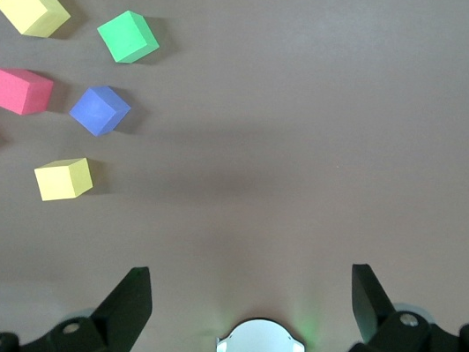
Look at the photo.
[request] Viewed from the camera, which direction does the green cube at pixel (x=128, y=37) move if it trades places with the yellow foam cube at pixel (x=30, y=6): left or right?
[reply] left
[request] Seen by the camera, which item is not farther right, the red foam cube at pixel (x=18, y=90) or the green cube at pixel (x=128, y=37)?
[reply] the red foam cube
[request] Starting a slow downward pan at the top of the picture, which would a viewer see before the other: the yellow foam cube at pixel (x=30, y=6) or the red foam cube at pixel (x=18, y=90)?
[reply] the yellow foam cube
